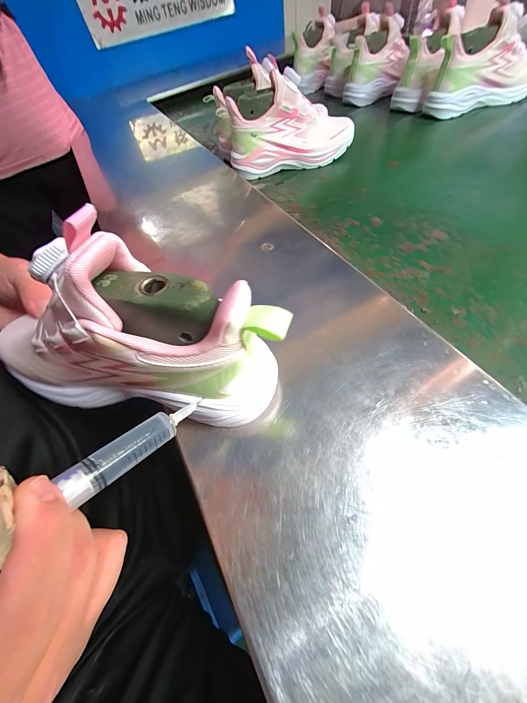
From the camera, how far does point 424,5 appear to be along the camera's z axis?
824mm

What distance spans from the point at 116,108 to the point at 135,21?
0.247 meters

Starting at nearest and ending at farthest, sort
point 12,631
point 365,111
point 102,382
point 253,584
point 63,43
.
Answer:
point 12,631 < point 253,584 < point 102,382 < point 365,111 < point 63,43

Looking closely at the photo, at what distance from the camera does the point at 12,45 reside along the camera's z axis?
1.679 ft

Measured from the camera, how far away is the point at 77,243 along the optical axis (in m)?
0.117

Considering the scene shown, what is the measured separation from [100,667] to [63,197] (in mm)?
862

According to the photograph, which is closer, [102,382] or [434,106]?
[102,382]

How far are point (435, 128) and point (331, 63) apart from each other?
38.0 centimetres

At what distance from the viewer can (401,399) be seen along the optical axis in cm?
19.9

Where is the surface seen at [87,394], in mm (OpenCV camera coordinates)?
(-140, 35, 206)

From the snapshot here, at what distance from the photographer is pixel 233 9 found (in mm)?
890

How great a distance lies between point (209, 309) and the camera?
0.136 meters

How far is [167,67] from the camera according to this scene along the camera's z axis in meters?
0.870

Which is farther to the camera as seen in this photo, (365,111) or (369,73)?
(365,111)

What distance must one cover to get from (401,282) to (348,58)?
0.691m

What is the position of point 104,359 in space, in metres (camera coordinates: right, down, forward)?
(-0.095, 0.005, 0.155)

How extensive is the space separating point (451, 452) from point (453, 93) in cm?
66.9

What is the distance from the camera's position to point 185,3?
85.0 cm

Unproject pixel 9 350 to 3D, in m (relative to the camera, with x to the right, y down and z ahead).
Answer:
(-0.194, 0.000, 0.199)

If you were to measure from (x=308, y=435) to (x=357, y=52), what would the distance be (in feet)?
2.789

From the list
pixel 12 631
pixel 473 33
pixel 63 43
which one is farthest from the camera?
pixel 63 43

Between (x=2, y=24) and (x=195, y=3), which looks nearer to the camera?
(x=2, y=24)

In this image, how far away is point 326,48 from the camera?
649mm
